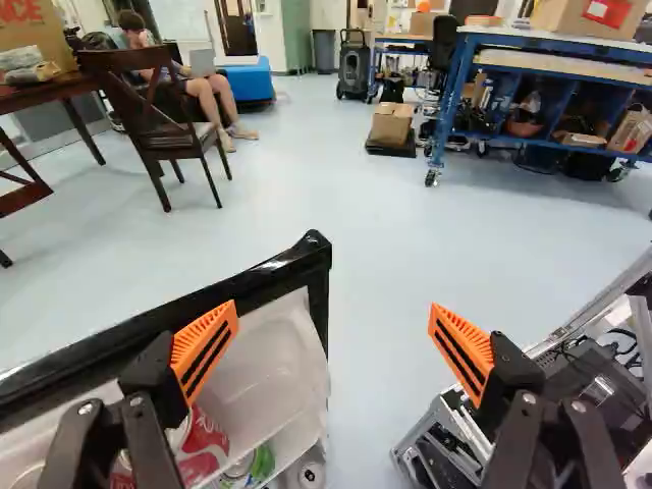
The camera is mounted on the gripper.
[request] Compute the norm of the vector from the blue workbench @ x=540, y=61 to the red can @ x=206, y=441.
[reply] approx 2.34 m
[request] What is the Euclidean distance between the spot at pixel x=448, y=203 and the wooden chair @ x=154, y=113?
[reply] Around 1.95 m, point to point.
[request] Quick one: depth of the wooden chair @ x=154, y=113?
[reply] 1.33 m or so.
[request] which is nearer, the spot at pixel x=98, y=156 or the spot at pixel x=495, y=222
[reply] That would be the spot at pixel x=495, y=222.
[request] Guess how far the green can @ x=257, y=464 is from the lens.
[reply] Roughly 0.31 m from the viewpoint.
